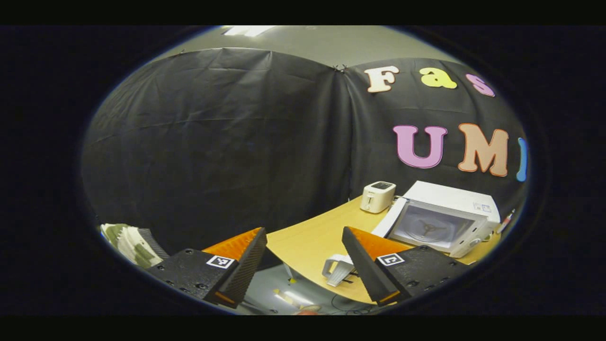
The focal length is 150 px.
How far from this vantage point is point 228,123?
1.927 feet

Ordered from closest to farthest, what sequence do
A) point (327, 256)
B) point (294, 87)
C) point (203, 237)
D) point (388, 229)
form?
point (388, 229) → point (327, 256) → point (203, 237) → point (294, 87)

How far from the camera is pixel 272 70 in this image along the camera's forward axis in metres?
0.634

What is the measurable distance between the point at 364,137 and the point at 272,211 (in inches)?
29.70

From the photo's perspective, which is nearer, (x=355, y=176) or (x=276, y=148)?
(x=276, y=148)

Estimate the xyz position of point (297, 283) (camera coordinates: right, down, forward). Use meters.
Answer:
(-0.045, 0.906, 0.816)

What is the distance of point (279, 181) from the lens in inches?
29.98

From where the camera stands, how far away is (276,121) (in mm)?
708

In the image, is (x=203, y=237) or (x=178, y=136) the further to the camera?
(x=203, y=237)

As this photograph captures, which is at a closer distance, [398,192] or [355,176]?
[398,192]

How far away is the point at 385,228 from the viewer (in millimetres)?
275

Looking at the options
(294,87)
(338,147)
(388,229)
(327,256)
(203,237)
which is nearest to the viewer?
(388,229)

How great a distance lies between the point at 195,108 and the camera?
19.13 inches

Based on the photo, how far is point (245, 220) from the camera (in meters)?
0.698

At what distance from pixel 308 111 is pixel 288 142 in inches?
9.82

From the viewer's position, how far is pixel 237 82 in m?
0.564

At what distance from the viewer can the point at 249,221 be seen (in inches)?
27.94

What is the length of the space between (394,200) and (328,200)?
429 mm

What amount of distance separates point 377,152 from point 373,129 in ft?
0.543

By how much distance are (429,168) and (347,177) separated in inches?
21.36

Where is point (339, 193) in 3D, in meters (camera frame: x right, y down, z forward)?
(0.243, 0.161, 0.993)

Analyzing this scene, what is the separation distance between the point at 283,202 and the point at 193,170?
494mm

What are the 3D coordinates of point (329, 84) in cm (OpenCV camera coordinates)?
(17.3, -65.7, 82.1)
